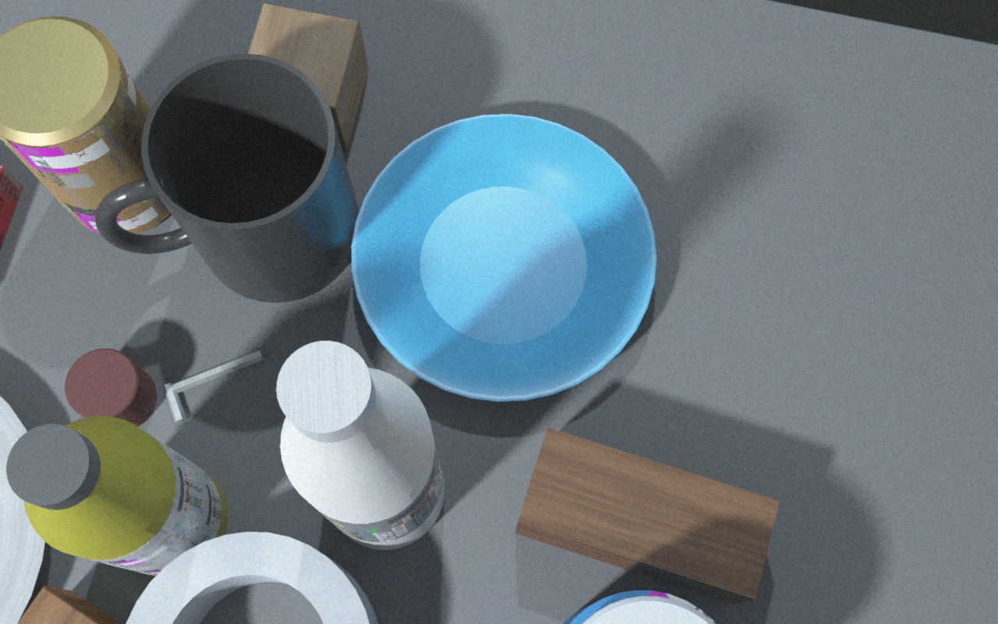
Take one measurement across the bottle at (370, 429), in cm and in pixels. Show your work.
Actual size ≈ 5.8 cm
Opposite edges: (308, 501), (408, 387)
Apparent size = √((408 − 308)² + (501 − 387)²) = 152 px
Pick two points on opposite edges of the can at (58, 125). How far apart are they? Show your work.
Actual size ≈ 6.5 cm
Opposite edges: (22, 160), (124, 65)
Apparent size = √((124 − 22)² + (160 − 65)²) = 139 px
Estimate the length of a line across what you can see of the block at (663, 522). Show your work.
Actual size ≈ 11.4 cm
Opposite edges: (530, 480), (765, 555)
Apparent size = √((765 − 530)² + (555 − 480)²) = 247 px
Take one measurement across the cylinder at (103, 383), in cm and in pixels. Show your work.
Actual size ≈ 4.4 cm
Opposite edges: (66, 378), (156, 392)
Apparent size = √((156 − 66)² + (392 − 378)²) = 91 px
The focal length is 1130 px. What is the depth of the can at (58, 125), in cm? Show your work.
Distance from the camera = focal length × actual size ÷ apparent size = 1130 × 6.5 ÷ 139 = 52.8 cm
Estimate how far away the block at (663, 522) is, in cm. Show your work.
Distance from the camera = focal length × actual size ÷ apparent size = 1130 × 11.4 ÷ 247 = 52.2 cm
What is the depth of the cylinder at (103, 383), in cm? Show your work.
Distance from the camera = focal length × actual size ÷ apparent size = 1130 × 4.4 ÷ 91 = 54.6 cm
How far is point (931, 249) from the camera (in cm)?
62.1
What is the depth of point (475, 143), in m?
0.620
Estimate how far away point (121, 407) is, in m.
0.556
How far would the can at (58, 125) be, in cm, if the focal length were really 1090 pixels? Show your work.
Distance from the camera = focal length × actual size ÷ apparent size = 1090 × 6.5 ÷ 139 = 51.0 cm
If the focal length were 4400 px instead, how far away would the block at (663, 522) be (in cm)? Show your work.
Distance from the camera = focal length × actual size ÷ apparent size = 4400 × 11.4 ÷ 247 = 203.1 cm
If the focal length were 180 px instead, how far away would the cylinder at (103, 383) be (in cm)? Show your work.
Distance from the camera = focal length × actual size ÷ apparent size = 180 × 4.4 ÷ 91 = 8.7 cm
